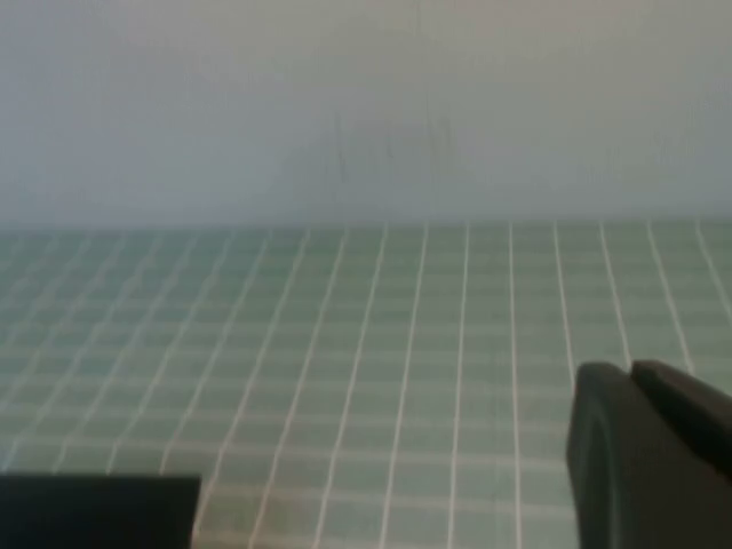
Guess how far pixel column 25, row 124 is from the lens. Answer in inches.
33.1 in.
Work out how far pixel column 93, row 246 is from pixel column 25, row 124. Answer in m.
0.190 m.
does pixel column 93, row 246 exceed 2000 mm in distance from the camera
Nope.
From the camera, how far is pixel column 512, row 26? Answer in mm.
696 mm.
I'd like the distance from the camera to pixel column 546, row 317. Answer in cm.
71.7 cm.
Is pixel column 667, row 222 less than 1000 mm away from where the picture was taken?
Yep.
